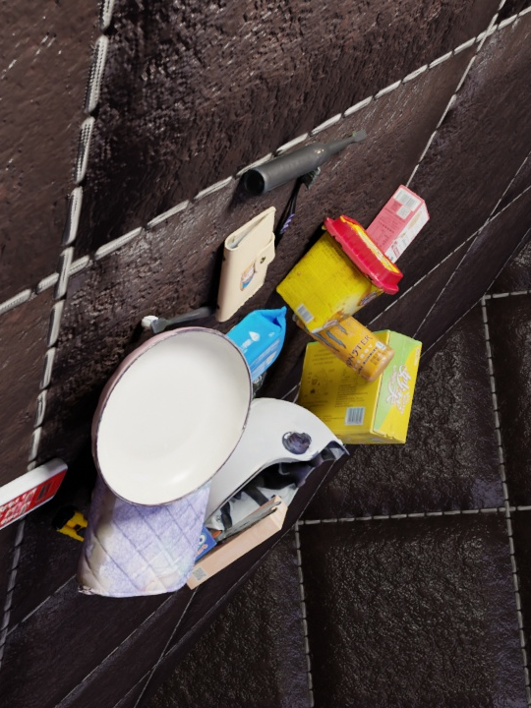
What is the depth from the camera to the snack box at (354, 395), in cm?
138.1
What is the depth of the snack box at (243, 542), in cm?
124.0
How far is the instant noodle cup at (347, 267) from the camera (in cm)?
113.1
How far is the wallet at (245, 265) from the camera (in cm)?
94.8
